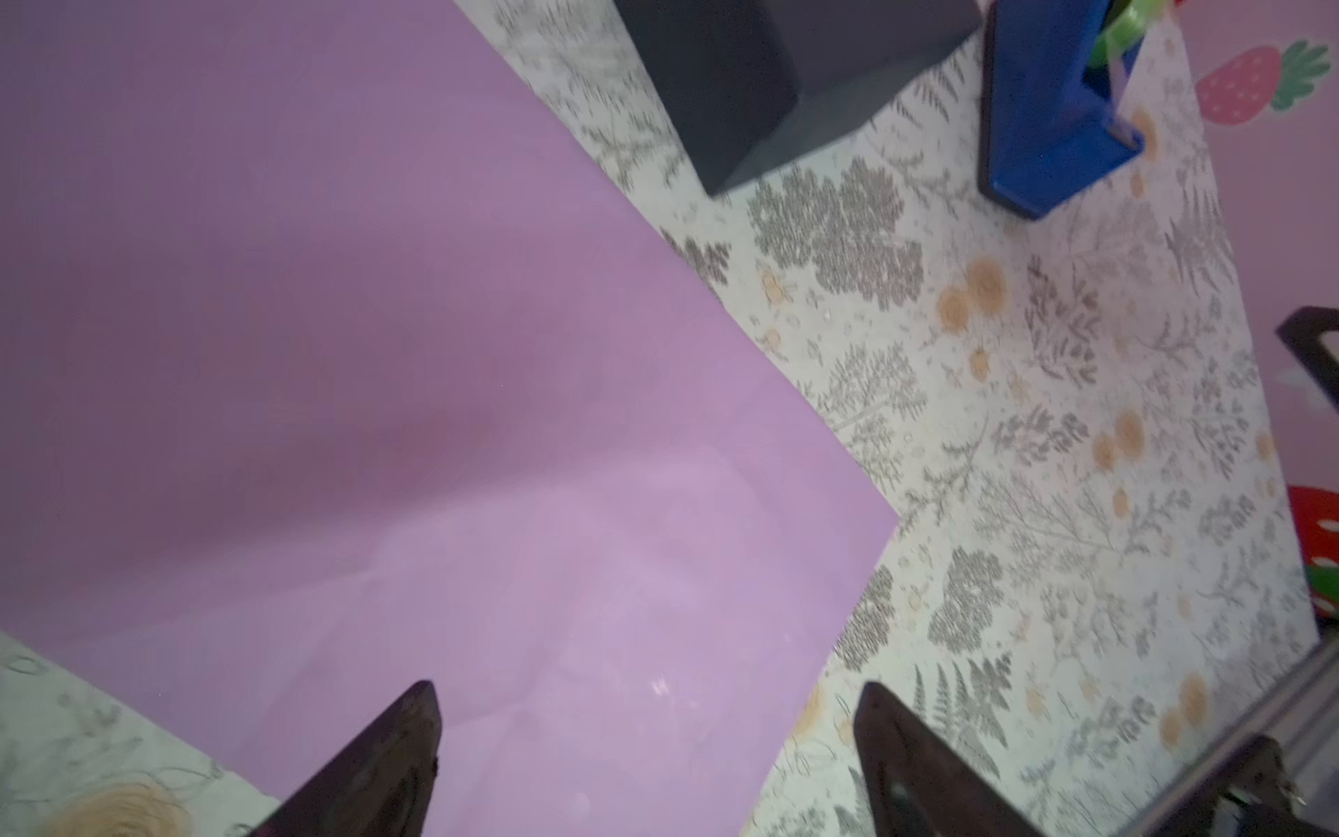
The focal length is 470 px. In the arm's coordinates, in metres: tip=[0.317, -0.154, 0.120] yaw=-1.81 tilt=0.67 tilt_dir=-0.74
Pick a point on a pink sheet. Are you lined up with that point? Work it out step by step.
Pink sheet: pixel (402, 434)
Going straight down, the gripper lands at: (547, 594)
Offset right in the image ~ -0.060 m
Offset up in the image ~ 0.063 m
Image right, in the arm's axes = (cos(yaw), sin(yaw)) = (cos(-1.81), sin(-1.81)) = (-0.237, -0.972)
Image up, in the arm's axes = (-sin(yaw), cos(yaw)) = (0.972, -0.237)
Move = offset right * image right + offset up * image up = -0.060 * (-0.237, -0.972) + 0.063 * (0.972, -0.237) = (0.075, 0.043) m
Goal = tip + move = (0.317, -0.154) + (0.075, 0.043) = (0.392, -0.111) m
Distance to move = sqrt(0.075**2 + 0.043**2) = 0.086 m
Lined up (within 0.02 m)? 0.086 >= 0.02, so no
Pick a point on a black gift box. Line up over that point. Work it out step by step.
Black gift box: pixel (769, 74)
Going straight down, the gripper lands at: (547, 594)
Offset right in the image ~ 0.071 m
Offset up in the image ~ 0.197 m
Image right, in the arm's axes = (cos(yaw), sin(yaw)) = (cos(-1.81), sin(-1.81)) = (-0.237, -0.972)
Image up, in the arm's axes = (-sin(yaw), cos(yaw)) = (0.972, -0.237)
Move = offset right * image right + offset up * image up = 0.071 * (-0.237, -0.972) + 0.197 * (0.972, -0.237) = (0.175, -0.116) m
Goal = tip + move = (0.317, -0.154) + (0.175, -0.116) = (0.492, -0.270) m
Distance to move = sqrt(0.175**2 + (-0.116)**2) = 0.210 m
Already lined up (within 0.02 m)? 0.210 >= 0.02, so no
